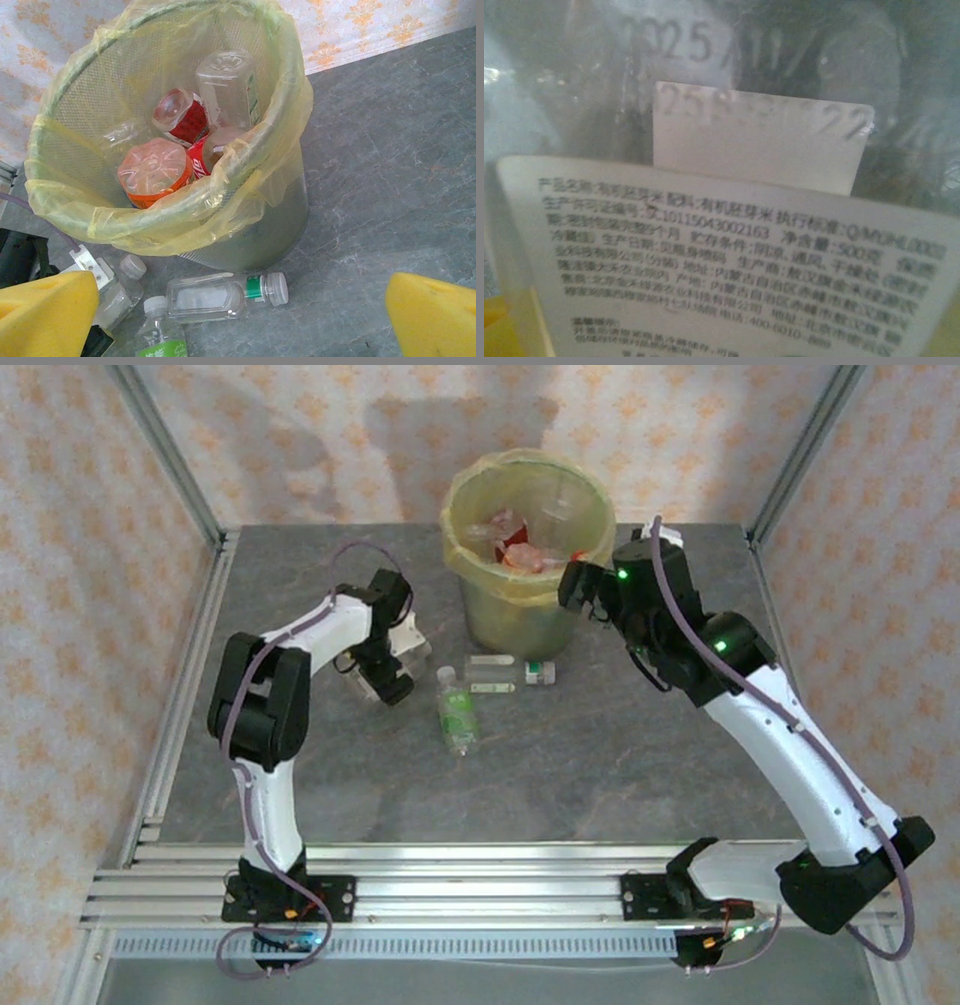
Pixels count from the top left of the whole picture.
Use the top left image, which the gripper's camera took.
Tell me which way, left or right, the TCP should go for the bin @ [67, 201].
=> I'd say left.
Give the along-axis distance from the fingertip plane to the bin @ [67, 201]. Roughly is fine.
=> 13 cm.
